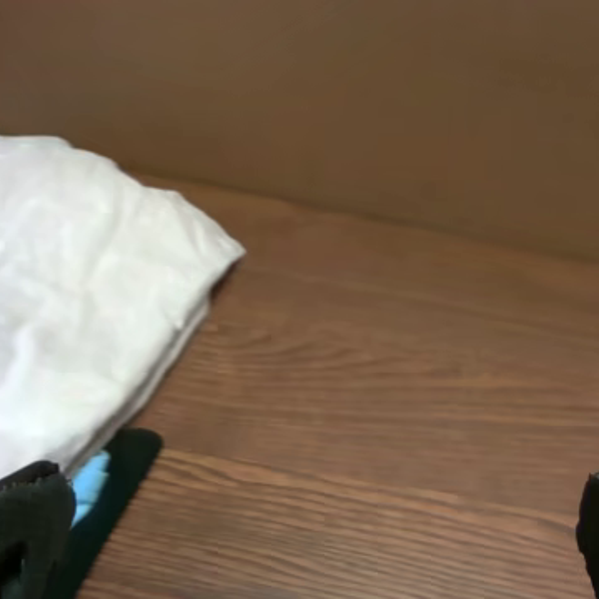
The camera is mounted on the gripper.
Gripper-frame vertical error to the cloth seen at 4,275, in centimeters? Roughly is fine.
6 down
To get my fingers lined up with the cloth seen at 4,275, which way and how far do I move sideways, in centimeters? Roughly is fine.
19 to the left
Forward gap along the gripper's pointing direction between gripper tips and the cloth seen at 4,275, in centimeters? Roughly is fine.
22
